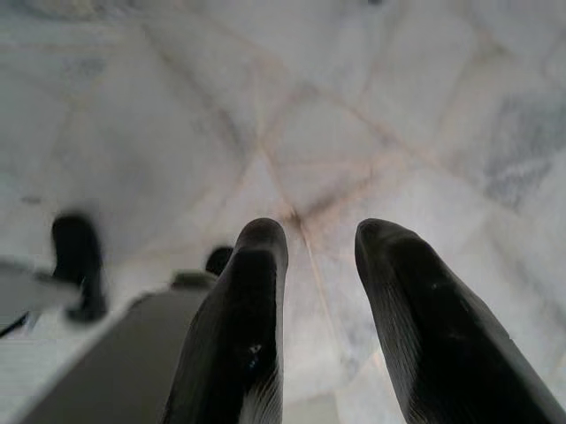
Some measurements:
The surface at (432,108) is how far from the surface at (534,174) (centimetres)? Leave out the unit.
23.1
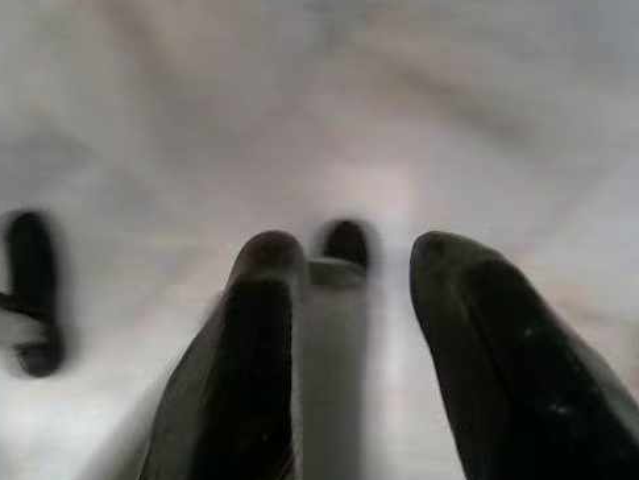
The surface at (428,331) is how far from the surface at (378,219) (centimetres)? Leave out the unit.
49.8
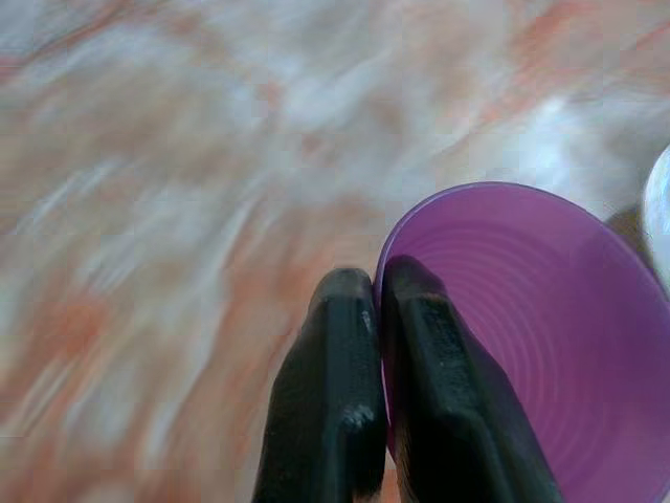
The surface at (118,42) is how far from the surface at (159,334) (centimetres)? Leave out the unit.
26.7
